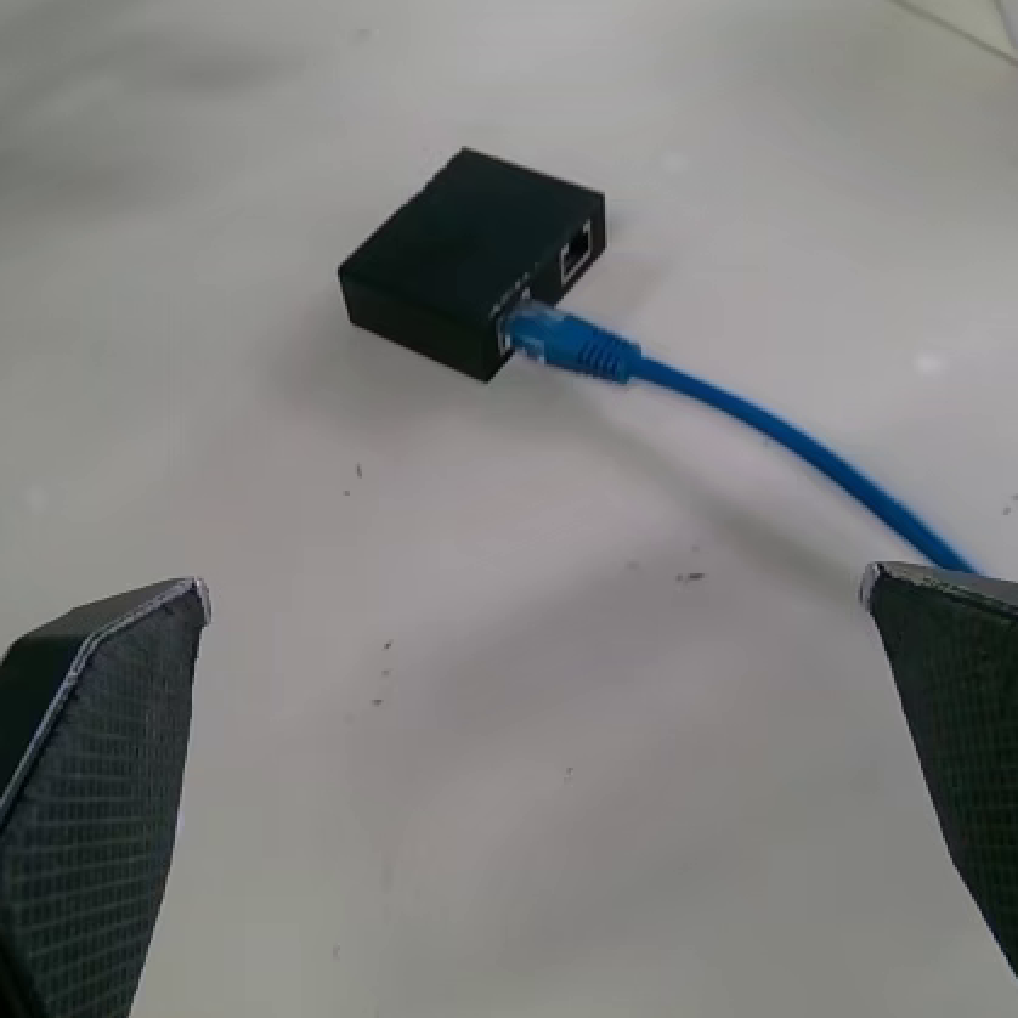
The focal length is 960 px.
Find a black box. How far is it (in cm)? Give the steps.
Pixel: (496, 234)
Edge pixels: (398, 342), (546, 175)
Size in the image = √((546 − 398)² + (342 − 175)²) = 223 px
True size ≈ 6.0 cm
Distance from the camera = focal length × true size ÷ size in the image = 960 × 6.0 ÷ 223 = 25.8 cm
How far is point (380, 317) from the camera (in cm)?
24.7
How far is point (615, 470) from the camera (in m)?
0.22
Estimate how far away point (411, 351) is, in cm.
25.1
